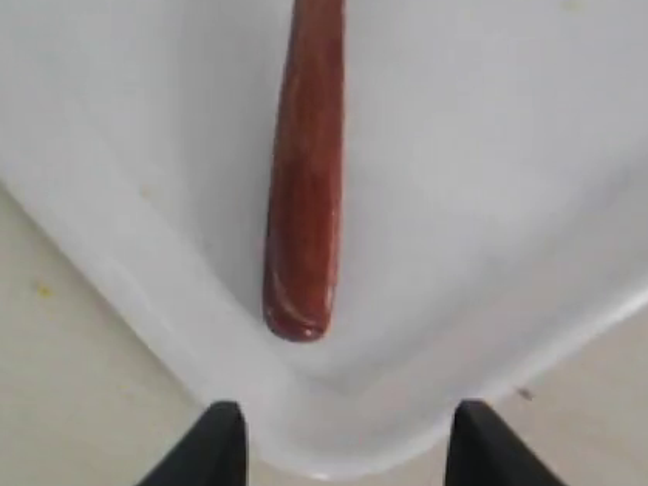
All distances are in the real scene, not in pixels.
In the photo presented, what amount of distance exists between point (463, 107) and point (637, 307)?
62mm

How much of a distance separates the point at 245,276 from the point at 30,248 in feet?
0.147

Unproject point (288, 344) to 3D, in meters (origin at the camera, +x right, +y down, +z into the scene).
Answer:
(-0.008, 0.022, 0.164)

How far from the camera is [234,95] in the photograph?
5.95 inches

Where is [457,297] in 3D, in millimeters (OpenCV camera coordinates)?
(29, 12, 166)

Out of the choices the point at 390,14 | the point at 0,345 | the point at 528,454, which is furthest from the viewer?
the point at 0,345

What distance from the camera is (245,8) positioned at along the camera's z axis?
0.146 m

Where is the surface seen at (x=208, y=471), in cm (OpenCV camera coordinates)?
(-1.4, 2.7, 9.2)

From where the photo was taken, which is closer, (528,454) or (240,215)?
(528,454)

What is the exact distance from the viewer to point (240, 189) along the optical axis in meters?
0.157

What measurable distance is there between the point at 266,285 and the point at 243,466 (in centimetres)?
5.6

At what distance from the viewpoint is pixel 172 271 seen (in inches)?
6.22

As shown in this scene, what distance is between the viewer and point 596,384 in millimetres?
175

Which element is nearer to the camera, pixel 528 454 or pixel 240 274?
pixel 528 454

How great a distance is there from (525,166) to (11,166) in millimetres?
104

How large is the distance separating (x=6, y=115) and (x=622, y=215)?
125 mm

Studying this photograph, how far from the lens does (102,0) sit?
145 mm

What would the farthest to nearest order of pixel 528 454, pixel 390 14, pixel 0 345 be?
pixel 0 345 > pixel 390 14 > pixel 528 454

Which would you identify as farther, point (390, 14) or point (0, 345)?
point (0, 345)

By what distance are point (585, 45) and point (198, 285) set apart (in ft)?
0.300

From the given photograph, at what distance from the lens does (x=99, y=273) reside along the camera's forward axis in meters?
0.164

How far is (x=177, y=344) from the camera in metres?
0.169

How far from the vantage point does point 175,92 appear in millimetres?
151
